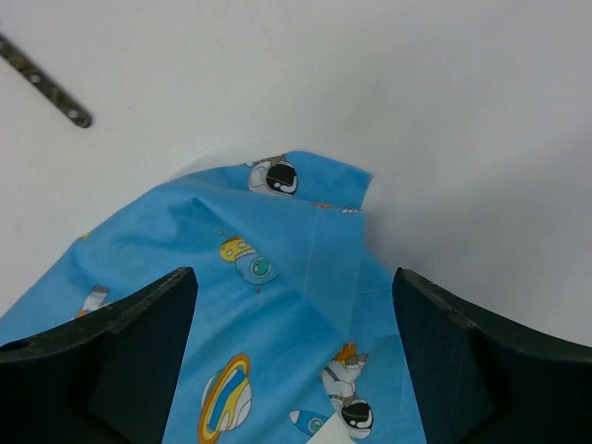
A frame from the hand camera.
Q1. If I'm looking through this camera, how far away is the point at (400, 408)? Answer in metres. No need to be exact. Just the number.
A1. 0.27

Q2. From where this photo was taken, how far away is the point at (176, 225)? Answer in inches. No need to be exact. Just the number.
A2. 10

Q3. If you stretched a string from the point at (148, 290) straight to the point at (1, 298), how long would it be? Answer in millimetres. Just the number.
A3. 293

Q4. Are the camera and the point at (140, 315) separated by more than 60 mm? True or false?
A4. true

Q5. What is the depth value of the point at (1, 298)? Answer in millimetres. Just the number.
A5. 321

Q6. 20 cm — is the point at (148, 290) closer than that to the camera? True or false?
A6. true

